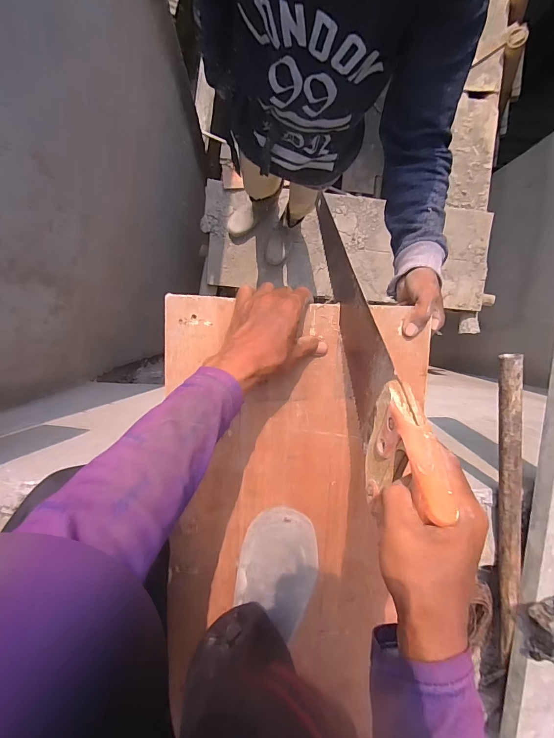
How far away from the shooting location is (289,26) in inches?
20.97

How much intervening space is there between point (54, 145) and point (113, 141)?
34.4cm

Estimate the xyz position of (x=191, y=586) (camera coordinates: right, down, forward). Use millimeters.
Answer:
(-118, 301, 510)

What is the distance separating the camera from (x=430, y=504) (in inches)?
10.81

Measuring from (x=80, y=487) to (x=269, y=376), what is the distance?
25.1cm

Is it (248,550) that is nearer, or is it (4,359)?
(248,550)

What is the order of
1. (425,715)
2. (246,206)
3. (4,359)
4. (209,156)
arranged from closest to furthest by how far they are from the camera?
(425,715) < (4,359) < (246,206) < (209,156)

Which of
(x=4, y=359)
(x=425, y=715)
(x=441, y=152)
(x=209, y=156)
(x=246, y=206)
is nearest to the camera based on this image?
(x=425, y=715)

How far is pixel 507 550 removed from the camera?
20.43 inches

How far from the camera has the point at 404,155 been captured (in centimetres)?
58.0

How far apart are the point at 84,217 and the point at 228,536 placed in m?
0.978

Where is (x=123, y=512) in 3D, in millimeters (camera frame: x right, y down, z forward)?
(-108, 101, 260)

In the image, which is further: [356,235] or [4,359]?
[356,235]

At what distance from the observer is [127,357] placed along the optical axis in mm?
1509

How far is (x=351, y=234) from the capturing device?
1644 millimetres

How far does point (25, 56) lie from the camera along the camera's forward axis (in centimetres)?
71.6

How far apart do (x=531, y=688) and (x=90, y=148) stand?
4.733 ft

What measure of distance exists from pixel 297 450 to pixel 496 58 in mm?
2027

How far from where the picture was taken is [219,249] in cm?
161.0

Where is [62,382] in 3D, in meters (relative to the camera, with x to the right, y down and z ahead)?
(-0.632, 0.040, 1.092)

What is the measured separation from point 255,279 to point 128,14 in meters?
0.924

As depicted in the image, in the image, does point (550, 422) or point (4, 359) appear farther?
point (4, 359)

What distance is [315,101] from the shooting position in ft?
2.159
